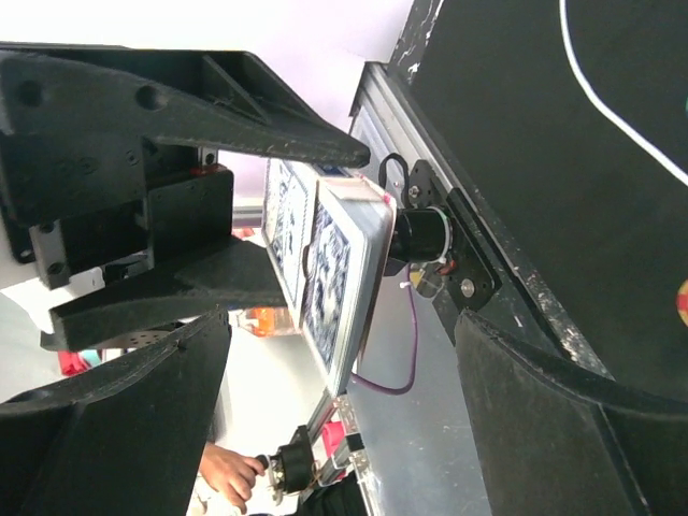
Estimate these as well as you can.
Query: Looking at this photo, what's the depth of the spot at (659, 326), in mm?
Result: The camera is separated from the spot at (659, 326) by 279 mm.
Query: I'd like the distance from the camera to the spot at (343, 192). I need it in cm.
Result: The distance between the lens and the spot at (343, 192) is 13.9 cm.
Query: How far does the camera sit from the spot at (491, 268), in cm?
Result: The spot at (491, 268) lies at roughly 42.5 cm from the camera.
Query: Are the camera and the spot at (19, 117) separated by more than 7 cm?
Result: Yes
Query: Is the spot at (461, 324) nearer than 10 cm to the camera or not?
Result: No
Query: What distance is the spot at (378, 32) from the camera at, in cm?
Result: The spot at (378, 32) has a depth from the camera of 59.9 cm.
